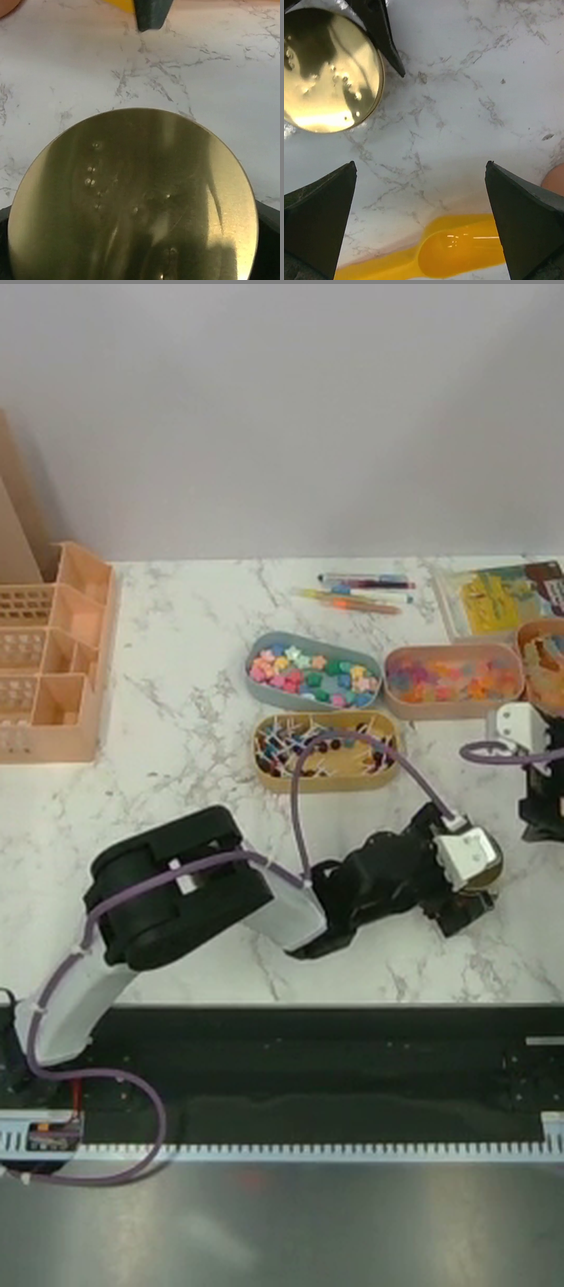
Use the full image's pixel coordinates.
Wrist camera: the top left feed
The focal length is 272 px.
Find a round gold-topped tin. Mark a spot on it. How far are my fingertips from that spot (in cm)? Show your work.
Where the fingertips would meet: at (137, 191), depth ~ 14.9 cm
Round gold-topped tin: at (132, 219), depth ~ 8.4 cm
Ahead = object depth - fingertip depth = 8.4 - 14.9 = -6.5 cm
Right of the fingertips ~ -0.1 cm
Down from the fingertips ~ 0.0 cm
Straight-line distance = sqrt(ahead**2 + right**2 + down**2) = sqrt((-6.5)**2 + (-0.1)**2 + 0.0**2) = 6.5 cm
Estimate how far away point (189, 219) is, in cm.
8.2
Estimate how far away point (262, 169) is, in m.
0.156
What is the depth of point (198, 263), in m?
0.077
